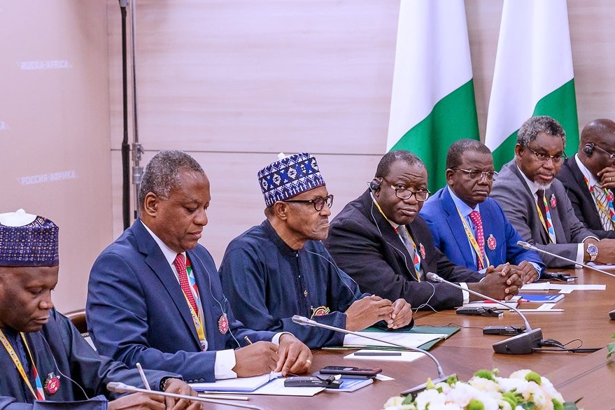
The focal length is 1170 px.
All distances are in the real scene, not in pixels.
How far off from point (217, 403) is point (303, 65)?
16.1 ft

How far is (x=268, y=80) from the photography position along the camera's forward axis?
744cm

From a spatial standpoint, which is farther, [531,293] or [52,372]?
[531,293]

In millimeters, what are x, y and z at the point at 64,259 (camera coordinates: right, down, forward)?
(-1527, 341, 7353)

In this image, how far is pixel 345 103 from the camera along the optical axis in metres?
7.27

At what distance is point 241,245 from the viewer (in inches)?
155

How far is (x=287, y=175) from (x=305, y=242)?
275mm

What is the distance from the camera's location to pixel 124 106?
7.37m

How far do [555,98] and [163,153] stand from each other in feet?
11.7

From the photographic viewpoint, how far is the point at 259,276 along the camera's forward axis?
12.9ft

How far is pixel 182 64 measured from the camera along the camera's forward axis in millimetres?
7632

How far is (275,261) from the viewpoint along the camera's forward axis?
398 cm

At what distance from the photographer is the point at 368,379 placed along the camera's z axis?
123 inches

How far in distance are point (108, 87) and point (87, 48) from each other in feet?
1.20

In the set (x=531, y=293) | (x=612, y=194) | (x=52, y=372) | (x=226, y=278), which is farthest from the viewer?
(x=612, y=194)

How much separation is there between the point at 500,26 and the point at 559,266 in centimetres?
193

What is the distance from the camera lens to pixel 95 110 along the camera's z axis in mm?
7721

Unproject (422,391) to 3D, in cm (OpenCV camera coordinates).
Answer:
(24, 38, 240)

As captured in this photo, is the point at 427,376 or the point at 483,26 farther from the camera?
the point at 483,26

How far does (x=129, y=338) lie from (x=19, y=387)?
1.72 ft

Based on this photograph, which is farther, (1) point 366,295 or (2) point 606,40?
(2) point 606,40

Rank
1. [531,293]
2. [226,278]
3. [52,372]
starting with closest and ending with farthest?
[52,372], [226,278], [531,293]

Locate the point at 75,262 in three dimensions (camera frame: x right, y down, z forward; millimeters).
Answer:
(-1481, 363, 7455)
